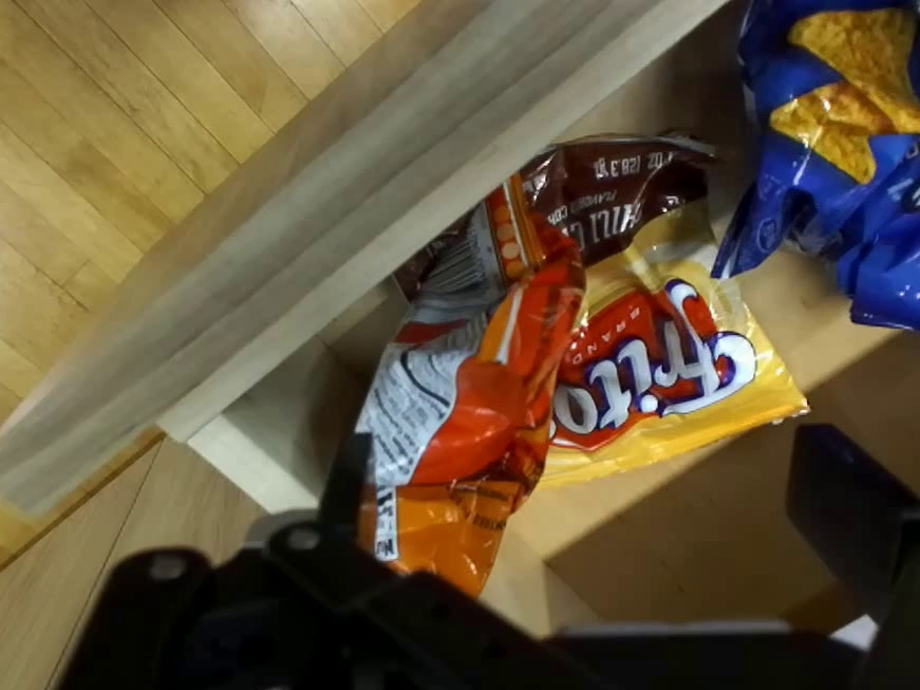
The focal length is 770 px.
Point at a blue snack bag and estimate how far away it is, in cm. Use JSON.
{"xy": [898, 186], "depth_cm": 21.6}
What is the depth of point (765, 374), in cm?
26.1
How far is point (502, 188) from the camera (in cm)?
24.4
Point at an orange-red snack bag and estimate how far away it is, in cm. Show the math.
Position in the image: (456, 413)
Opposite edges: (389, 347), (551, 408)
Span in pixels = √((551 − 389)² + (408 − 347)²) = 173 px
True span ≈ 5.0 cm
Distance from the camera = focal length × true span / span in pixels = 770 × 5.0 / 173 = 22.3 cm
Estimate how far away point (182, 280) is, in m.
0.166
